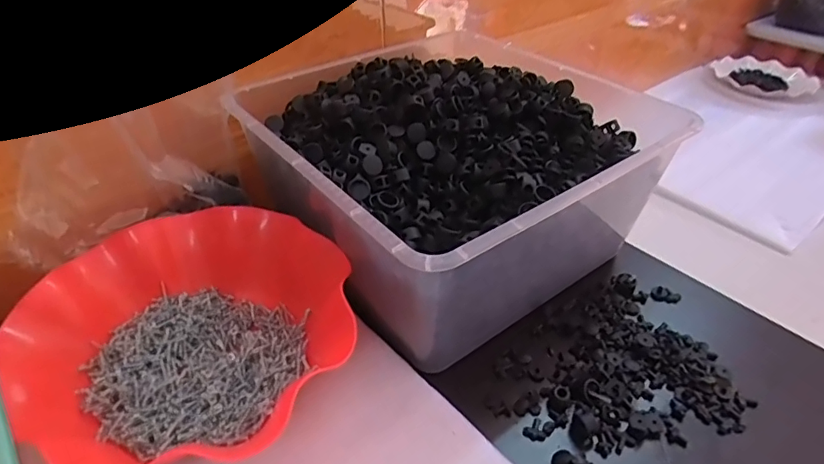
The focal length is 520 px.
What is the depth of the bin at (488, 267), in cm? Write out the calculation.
Endpoints: (370, 322), (687, 109)
Actual size: about 34.8 cm
Apparent size = sqrt((687 - 370)^2 + (322 - 109)^2) = 382 px
Distance from the camera = focal length * actual size / apparent size = 520 * 34.8 / 382 = 47.4 cm
